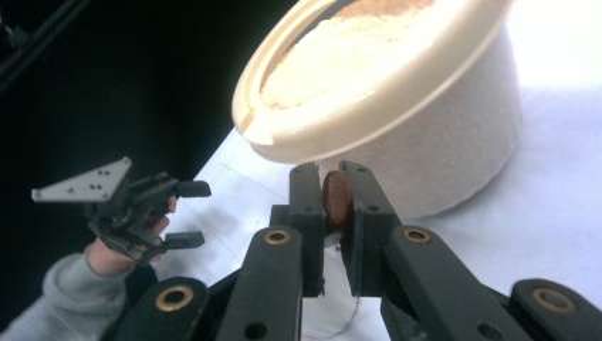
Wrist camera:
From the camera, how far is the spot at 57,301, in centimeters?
Roughly 39.0 cm
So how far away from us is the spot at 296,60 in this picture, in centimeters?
Roughly 24.6 cm
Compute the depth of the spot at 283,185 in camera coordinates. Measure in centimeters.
Roughly 40.3 cm
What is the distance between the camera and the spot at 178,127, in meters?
Roughly 1.186 m
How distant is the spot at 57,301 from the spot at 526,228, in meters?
Roughly 0.512 m
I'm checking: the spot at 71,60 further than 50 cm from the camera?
Yep
